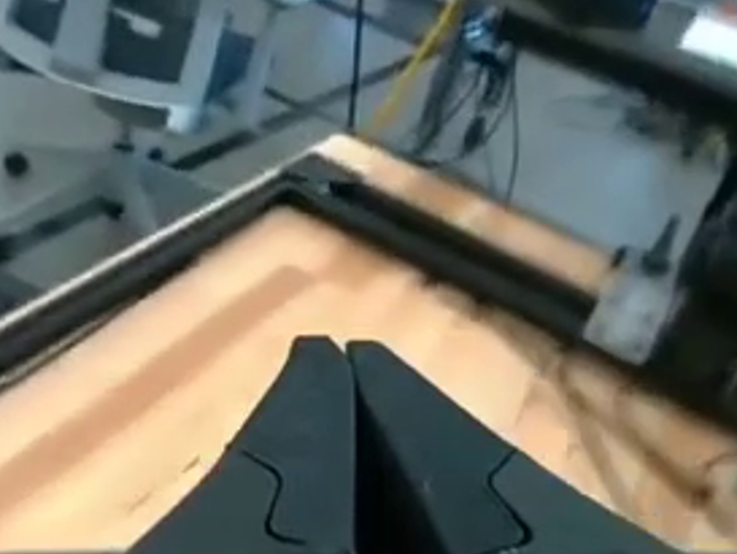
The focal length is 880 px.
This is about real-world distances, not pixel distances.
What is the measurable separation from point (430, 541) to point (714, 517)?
60.6 cm

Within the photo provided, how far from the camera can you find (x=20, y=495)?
18.34 inches

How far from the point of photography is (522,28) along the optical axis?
41.34 inches

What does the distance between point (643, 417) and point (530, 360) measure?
0.300ft

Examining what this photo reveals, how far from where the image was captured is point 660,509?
608 millimetres

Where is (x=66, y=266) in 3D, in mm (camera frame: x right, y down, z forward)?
(-702, -24, 1965)

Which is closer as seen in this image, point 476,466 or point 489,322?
point 476,466

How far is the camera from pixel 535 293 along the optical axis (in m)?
0.770

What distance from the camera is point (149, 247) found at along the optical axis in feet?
2.182

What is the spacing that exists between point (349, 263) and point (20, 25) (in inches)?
53.31

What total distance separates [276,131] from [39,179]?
840 mm

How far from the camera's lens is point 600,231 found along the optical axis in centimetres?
285.3

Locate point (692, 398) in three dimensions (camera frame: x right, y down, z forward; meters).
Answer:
(0.246, 0.092, 0.707)

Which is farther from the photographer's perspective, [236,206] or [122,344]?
[236,206]

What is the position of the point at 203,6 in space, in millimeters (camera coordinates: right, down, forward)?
(-329, -537, 1692)

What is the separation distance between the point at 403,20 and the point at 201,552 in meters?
3.523

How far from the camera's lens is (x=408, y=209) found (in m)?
0.827

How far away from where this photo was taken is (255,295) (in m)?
0.679

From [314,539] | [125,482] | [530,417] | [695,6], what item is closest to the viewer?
[314,539]

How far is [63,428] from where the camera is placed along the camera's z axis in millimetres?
512

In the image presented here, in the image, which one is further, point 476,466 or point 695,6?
point 695,6

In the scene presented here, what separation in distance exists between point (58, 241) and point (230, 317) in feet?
5.066

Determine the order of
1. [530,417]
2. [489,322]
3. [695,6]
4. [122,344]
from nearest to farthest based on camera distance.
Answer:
[122,344], [530,417], [489,322], [695,6]
